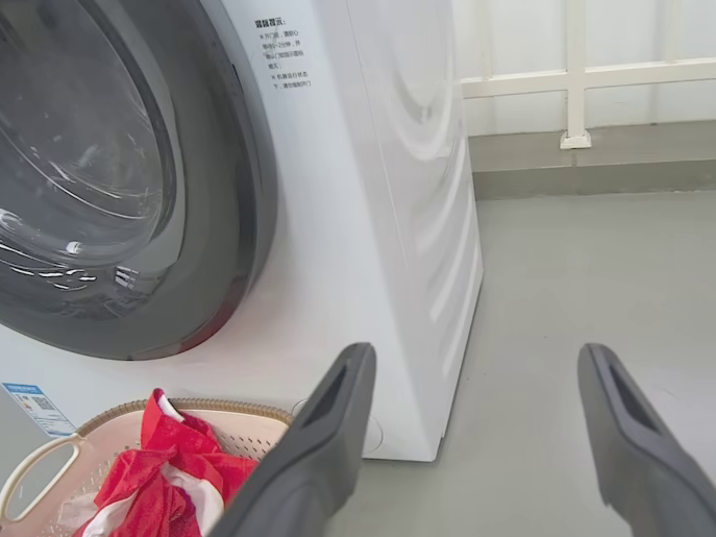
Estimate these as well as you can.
Q: Can you tell me which is farther away, the spot at (x=560, y=39) or the spot at (x=137, y=270)?
[A] the spot at (x=560, y=39)
[B] the spot at (x=137, y=270)
A: A
Q: Can you tell me which is farther away, the spot at (x=512, y=415) or the spot at (x=489, y=166)?
[A] the spot at (x=512, y=415)
[B] the spot at (x=489, y=166)
A: B
Q: Can you tell me which is farther away, the spot at (x=670, y=40) or the spot at (x=4, y=362)?
[A] the spot at (x=4, y=362)
[B] the spot at (x=670, y=40)
A: B
Q: Please report the distance between the lens and the spot at (x=469, y=493).
[A] 60.1 cm
[B] 84.9 cm
[C] 42.5 cm
A: A
Q: Work out how far the spot at (x=489, y=166) is from the spot at (x=560, y=39).
[A] 62.0 cm
[B] 36.2 cm
A: B
